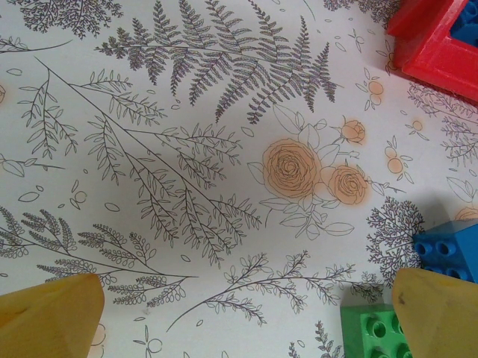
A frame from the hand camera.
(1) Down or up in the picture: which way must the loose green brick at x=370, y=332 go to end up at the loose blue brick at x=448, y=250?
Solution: up
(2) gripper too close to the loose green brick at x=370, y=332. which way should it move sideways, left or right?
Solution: left
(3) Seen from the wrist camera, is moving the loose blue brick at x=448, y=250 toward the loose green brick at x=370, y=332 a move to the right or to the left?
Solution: left
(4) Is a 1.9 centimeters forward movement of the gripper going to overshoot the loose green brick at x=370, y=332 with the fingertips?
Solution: nope
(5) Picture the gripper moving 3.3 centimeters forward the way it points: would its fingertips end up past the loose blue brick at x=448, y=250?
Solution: nope
